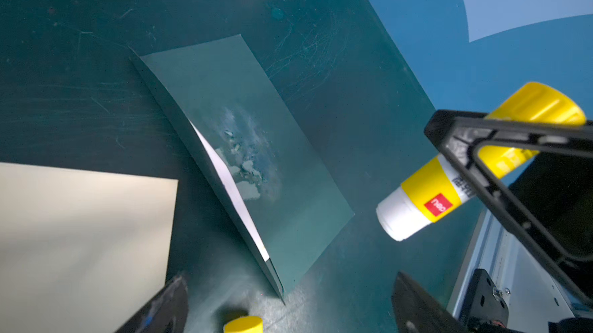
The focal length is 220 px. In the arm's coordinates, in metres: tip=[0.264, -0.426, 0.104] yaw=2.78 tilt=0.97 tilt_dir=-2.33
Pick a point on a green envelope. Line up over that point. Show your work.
Green envelope: pixel (213, 90)
Spot straight below the gripper: (232, 260)
Gap right in the picture ≈ -0.032 m
Gap up in the picture ≈ 0.132 m
Picture right, in the arm's axes = (cos(yaw), sin(yaw)) = (cos(2.78), sin(2.78)) = (-0.935, 0.354)
Picture up, in the arm's axes = (-sin(yaw), cos(yaw)) = (-0.354, -0.935)
Move = gap right × picture right + gap up × picture up = -0.032 × (-0.935, 0.354) + 0.132 × (-0.354, -0.935) = (-0.017, -0.135) m
Goal = tip + move = (0.264, -0.426) + (-0.017, -0.135) = (0.247, -0.561) m
Distance to move = √((-0.017)² + (-0.135)²) = 0.136 m
Lined up already (within 0.02 m)? 0.136 ≥ 0.02, so no
